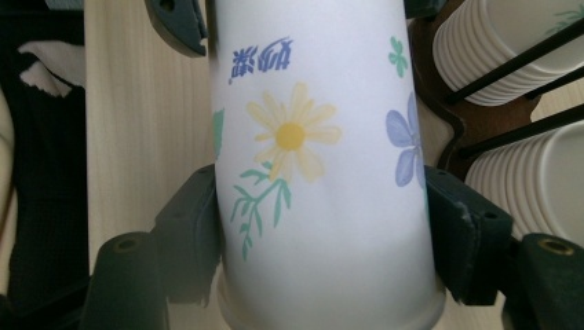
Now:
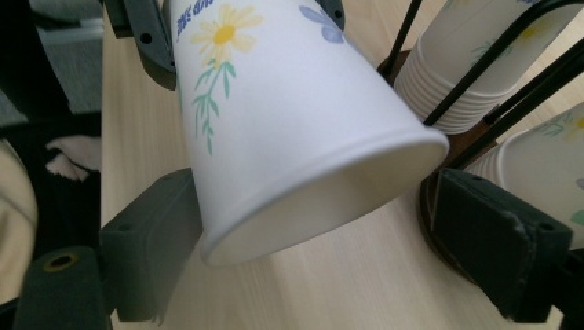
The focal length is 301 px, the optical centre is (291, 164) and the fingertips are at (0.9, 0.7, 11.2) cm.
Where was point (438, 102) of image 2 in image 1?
[487, 70]
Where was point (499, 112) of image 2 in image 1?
[544, 88]
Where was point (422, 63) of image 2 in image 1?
[482, 18]
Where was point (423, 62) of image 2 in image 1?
[484, 17]
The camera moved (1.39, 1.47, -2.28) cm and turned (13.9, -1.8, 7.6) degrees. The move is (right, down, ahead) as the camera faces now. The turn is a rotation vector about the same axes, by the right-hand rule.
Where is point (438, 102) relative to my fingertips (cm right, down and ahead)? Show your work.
In image 1: (487, 70)
Lens distortion: small
With the camera's turn undone = (487, 70) rotated by (-13.9, 1.8, -7.6) degrees = (481, 120)
Disparity in x = 481 - 438 = 43 px
Pixels from centre = 481 - 291 = 190 px
Depth = (focal length * move right - pixels from centre * move ahead) / disparity = (301 * 1.39 - 190 * (-2.28)) / 43 = (418.39 - (-433.2)) / 43 = 851.59 / 43 = 19.8 cm
Right of the camera = (x - centre x) * depth / focal length = (438 - 291) * 19.8 / 301 = 9.7 cm
Down from the camera = (y - centre y) * depth / focal length = (102 - 164) * 19.8 / 301 = -4.1 cm
Offset = (right, down, depth) - fingertips = (9.7, -4.1, 19.8) - (0.9, 0.7, 11.2) = (8.8, -4.8, 8.6) cm
If I closed now, would that point be between the fingertips? no
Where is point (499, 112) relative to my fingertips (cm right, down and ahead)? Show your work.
In image 1: (544, 88)
Lens distortion: small
With the camera's turn undone = (544, 88) rotated by (-13.9, 1.8, -7.6) degrees = (541, 129)
Disparity in x = 541 - 499 = 42 px
Pixels from centre = 541 - 291 = 250 px
Depth = (focal length * move right - pixels from centre * move ahead) / disparity = (301 * 1.39 - 250 * (-2.28)) / 42 = (418.39 - (-570)) / 42 = 988.39 / 42 = 23.5 cm
Right of the camera ~ 16.4 cm
Down from the camera ~ -4.2 cm
Offset = (right, down, depth) - fingertips = (16.4, -4.2, 23.5) - (0.9, 0.7, 11.2) = (15.5, -4.9, 12.3) cm
If I closed now, would that point be between the fingertips? no
